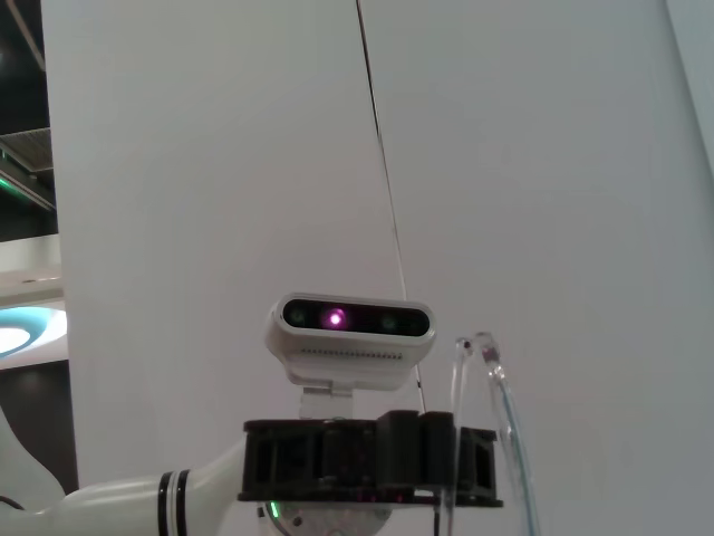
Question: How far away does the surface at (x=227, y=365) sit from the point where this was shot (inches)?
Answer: 30 in

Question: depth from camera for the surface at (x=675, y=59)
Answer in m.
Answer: 0.79 m

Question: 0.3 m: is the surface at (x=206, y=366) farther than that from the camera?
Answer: yes

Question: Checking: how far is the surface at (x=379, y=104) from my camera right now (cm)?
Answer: 80 cm

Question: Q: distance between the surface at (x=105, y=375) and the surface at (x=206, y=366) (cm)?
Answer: 11 cm

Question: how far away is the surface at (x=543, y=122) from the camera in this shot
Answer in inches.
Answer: 31 in

